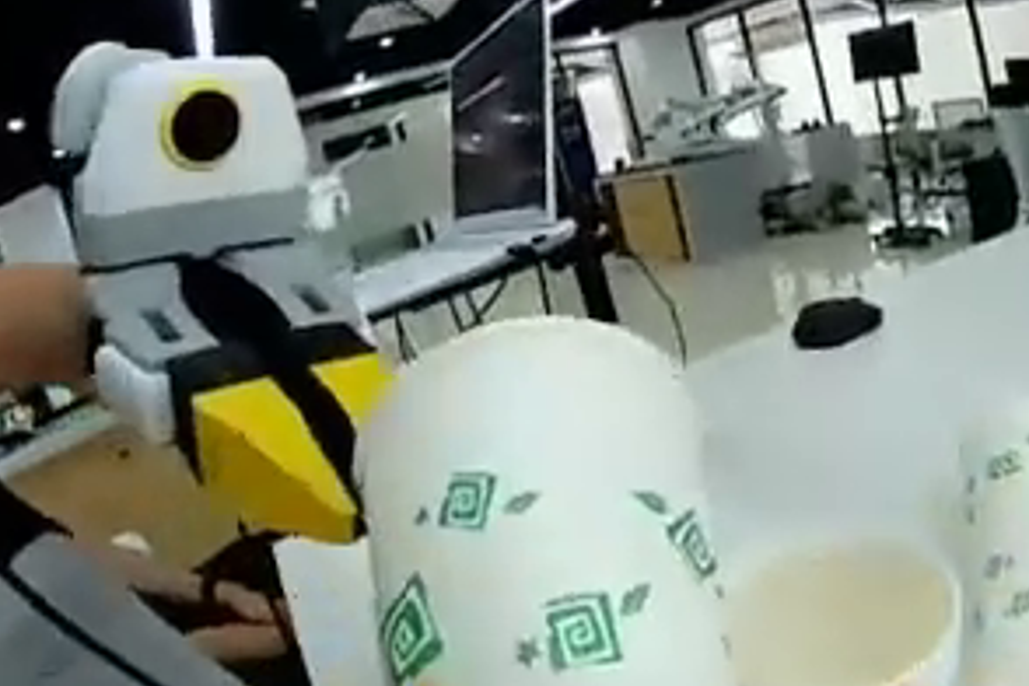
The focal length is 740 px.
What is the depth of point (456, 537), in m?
0.122
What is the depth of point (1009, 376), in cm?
51.7
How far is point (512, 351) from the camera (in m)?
0.137
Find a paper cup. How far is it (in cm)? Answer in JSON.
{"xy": [547, 603], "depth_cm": 11.0}
